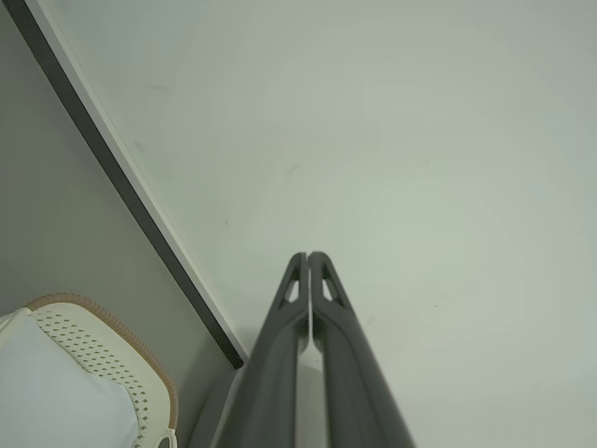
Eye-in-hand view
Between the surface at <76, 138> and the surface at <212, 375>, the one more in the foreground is the surface at <76, 138>.
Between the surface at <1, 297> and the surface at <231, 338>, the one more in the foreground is the surface at <1, 297>.
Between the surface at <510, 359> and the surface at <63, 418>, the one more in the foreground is the surface at <63, 418>.
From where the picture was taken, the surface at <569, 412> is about 836 mm away.
